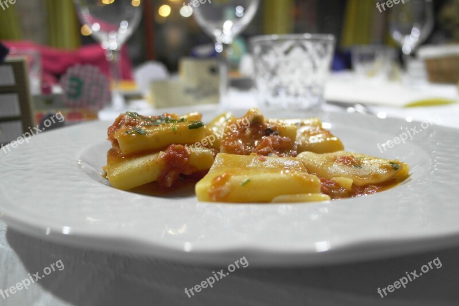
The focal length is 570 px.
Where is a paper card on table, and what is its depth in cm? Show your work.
Location: (189, 85)
Endpoints: (152, 100), (218, 74)
Apparent size = √((218 − 152)² + (100 − 74)²) = 71 px
Actual size ≈ 7.5 cm
Distance from the camera = focal length × actual size ÷ apparent size = 570 × 7.5 ÷ 71 = 60.2 cm
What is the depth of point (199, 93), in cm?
61.4
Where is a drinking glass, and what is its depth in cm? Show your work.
Location: (292, 69)
Endpoints: (257, 92), (334, 40)
Apparent size = √((334 − 257)² + (92 − 40)²) = 93 px
Actual size ≈ 9.4 cm
Distance from the camera = focal length × actual size ÷ apparent size = 570 × 9.4 ÷ 93 = 57.6 cm
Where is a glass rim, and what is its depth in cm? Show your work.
Location: (292, 37)
Endpoints: (249, 38), (334, 36)
Apparent size = √((334 − 249)² + (38 − 36)²) = 85 px
Actual size ≈ 8.4 cm
Distance from the camera = focal length × actual size ÷ apparent size = 570 × 8.4 ÷ 85 = 56.3 cm
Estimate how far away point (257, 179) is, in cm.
32.2
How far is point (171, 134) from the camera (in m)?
0.37
